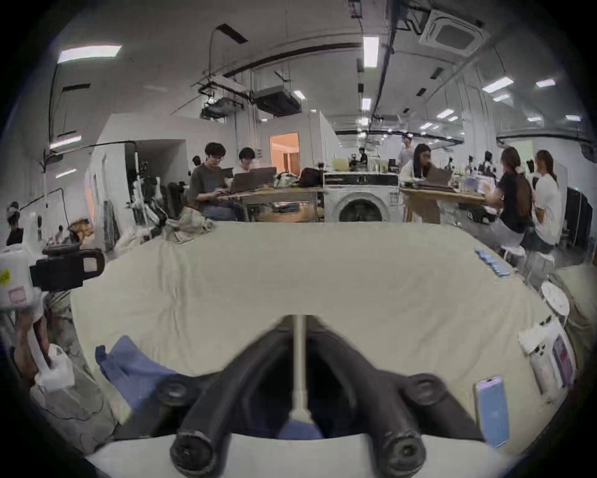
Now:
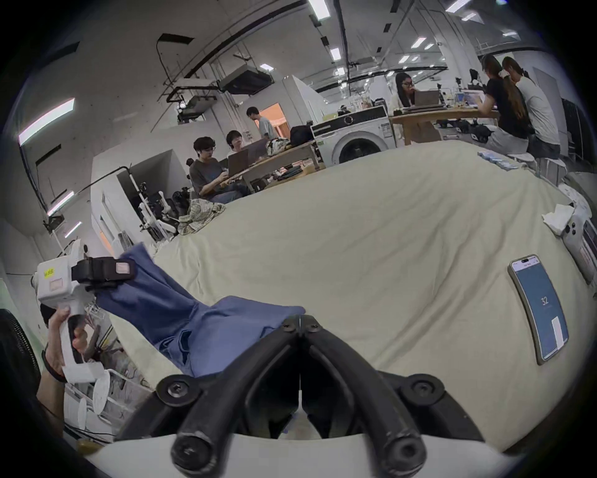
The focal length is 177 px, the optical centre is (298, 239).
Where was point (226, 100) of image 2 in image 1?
[251, 113]
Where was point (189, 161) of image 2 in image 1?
[196, 159]
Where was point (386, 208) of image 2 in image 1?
[381, 301]
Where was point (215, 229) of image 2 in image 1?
[200, 249]
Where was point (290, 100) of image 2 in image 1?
[309, 134]
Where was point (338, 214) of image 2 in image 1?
[333, 293]
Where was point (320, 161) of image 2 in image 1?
[320, 205]
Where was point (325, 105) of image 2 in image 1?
[338, 148]
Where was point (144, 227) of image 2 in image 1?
[130, 206]
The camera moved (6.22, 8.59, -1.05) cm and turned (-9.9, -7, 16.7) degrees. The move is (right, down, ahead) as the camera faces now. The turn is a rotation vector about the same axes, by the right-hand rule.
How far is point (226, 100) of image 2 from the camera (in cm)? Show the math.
Same point in image 1: (251, 113)
Lens distortion: too large to triangulate
Depth: about 468.3 cm
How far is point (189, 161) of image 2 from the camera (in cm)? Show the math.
Same point in image 1: (196, 159)
Lens distortion: too large to triangulate
Depth: about 324.9 cm
